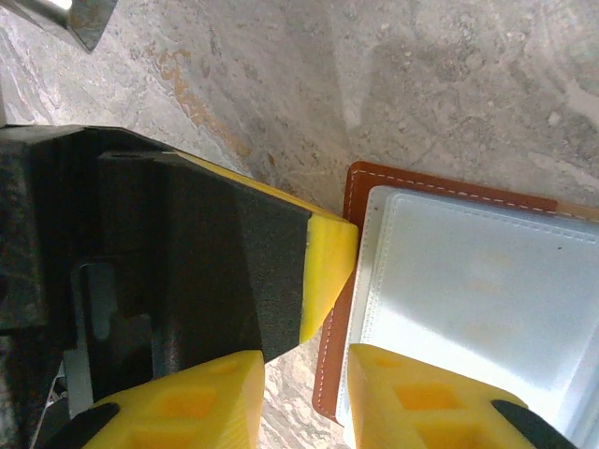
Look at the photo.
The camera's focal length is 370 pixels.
between pixel x=200, y=205 and pixel x=350, y=154 which is further from camera
Tell me briefly. Answer: Pixel x=350, y=154 lies farther out.
From where this photo was taken, how far away is pixel x=473, y=79? Use meters. Tell me briefly. Answer: I'd say 0.095 m.
Based on this photo, what's the distance between pixel x=131, y=57 and pixel x=473, y=79? Use meters. Tell me briefly. Answer: It comes to 0.151 m.
Which object has the greater depth, pixel x=131, y=57 or pixel x=390, y=193? Tell me briefly. Answer: Pixel x=131, y=57 is the farther one.
Depth reading at pixel x=554, y=49? Use meters. Tell me briefly. Answer: Approximately 0.084 m.
